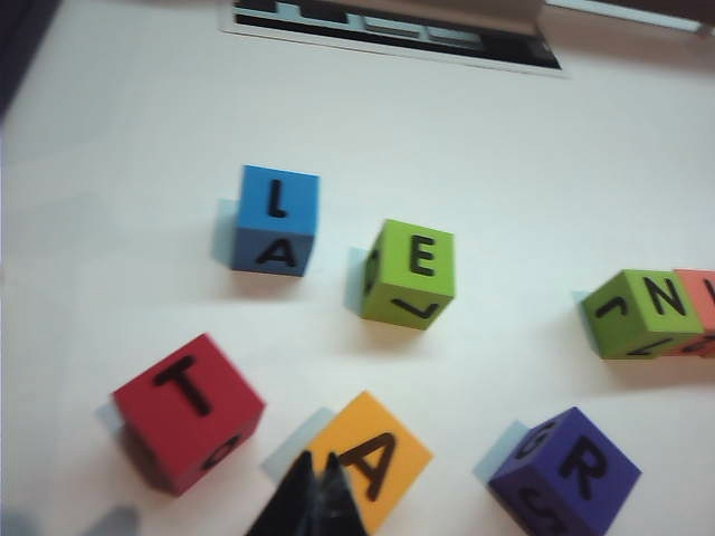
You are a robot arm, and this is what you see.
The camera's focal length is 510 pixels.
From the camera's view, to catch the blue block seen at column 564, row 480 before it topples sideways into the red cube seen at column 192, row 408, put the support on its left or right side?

left

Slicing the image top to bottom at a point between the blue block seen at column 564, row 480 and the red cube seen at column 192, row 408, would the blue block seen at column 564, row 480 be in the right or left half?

right

